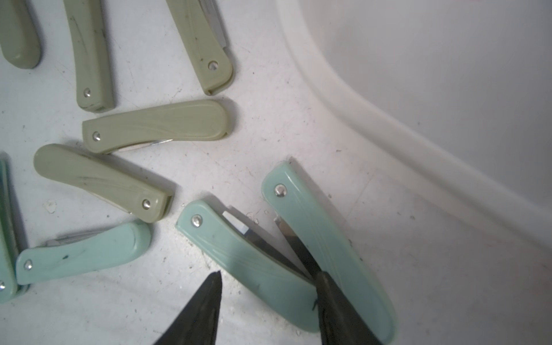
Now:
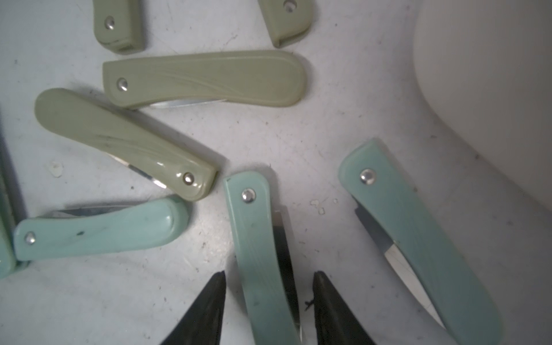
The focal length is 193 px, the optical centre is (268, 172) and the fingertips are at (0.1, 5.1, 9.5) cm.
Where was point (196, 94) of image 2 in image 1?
[149, 138]
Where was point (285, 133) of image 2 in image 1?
[222, 160]
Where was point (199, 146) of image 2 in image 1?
[157, 177]
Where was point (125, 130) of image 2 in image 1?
[98, 171]
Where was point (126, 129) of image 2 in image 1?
[99, 170]
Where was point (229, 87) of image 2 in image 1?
[173, 130]
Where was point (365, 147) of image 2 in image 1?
[278, 166]
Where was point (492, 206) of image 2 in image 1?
[393, 205]
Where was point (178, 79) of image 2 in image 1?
[136, 128]
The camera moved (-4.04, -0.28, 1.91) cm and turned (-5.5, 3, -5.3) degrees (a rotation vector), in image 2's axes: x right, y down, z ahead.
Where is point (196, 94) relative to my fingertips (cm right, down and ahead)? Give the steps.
Match in image 1: (149, 138)
Lens distortion: small
Corrected for the turn = (149, 138) rotated by (5.5, -3, 5.3) degrees = (136, 105)
Shift in x = 136 − 196 = -60 px
Pixels from centre = 136 − 268 = -132 px
Depth = (focal length × move right − pixels from centre × move ahead) / shift = (193 × (-4.04) − (-132) × 1.91) / (-60) = (-779.72 − (-252.12)) / (-60) = -527.6 / (-60) = 8.8 cm
Right of the camera ≈ -3.3 cm
Down from the camera ≈ -3.3 cm
From the fingertips = (right, down, depth) − fingertips = (-3.3, -3.3, 8.8) − (0.1, 5.1, 9.5) = (-3.4, -8.4, -0.7) cm
Between the fingers? no
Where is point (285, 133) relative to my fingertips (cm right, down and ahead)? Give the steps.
Match in image 1: (222, 160)
Lens distortion: small
Corrected for the turn = (222, 160) rotated by (5.5, -3, 5.3) degrees = (213, 136)
Shift in x = 213 − 285 = -72 px
Pixels from centre = 213 − 268 = -55 px
Depth = (focal length × move right − pixels from centre × move ahead) / shift = (193 × (-4.04) − (-55) × 1.91) / (-72) = (-779.72 − (-105.05)) / (-72) = -674.67 / (-72) = 9.4 cm
Right of the camera = (x − centre x) × depth / focal length = (285 − 268) × 9.4 / 193 = 0.8 cm
Down from the camera = (y − centre y) × depth / focal length = (133 − 172) × 9.4 / 193 = -1.9 cm
From the fingertips = (right, down, depth) − fingertips = (0.8, -1.9, 9.4) − (0.1, 5.1, 9.5) = (0.7, -7.0, -0.1) cm
Between the fingers? no
